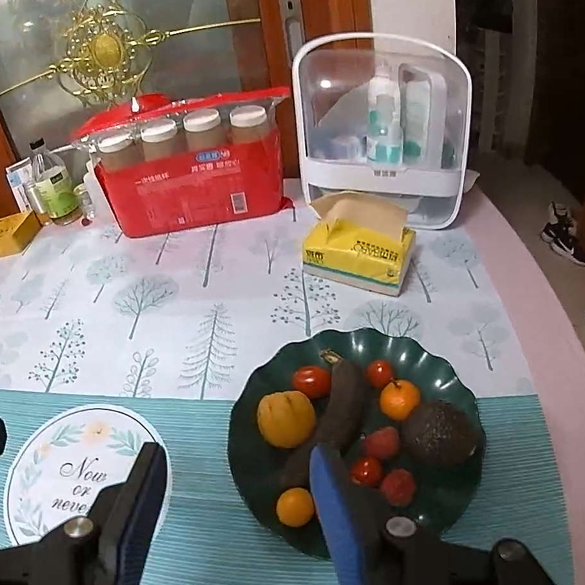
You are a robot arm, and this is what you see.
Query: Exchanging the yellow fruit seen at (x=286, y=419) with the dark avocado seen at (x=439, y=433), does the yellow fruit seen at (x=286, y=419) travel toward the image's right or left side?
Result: right
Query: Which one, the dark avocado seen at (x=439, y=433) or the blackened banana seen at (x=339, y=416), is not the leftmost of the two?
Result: the dark avocado
